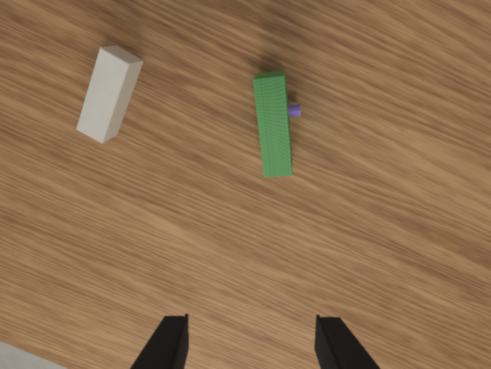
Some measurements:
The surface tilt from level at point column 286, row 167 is 0 deg.
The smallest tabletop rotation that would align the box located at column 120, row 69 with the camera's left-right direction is 62 deg.
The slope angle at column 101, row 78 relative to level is 0 deg.
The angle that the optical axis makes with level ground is 64 deg.
